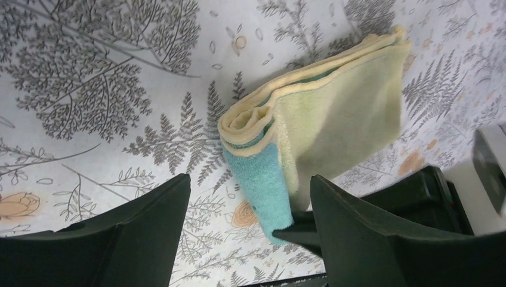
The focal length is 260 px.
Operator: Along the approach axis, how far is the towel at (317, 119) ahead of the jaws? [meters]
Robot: 0.073 meters
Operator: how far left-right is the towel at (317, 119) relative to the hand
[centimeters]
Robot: Right by 5.5 centimeters
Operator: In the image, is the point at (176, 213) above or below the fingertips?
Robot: Below
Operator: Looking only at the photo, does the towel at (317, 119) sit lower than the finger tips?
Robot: No
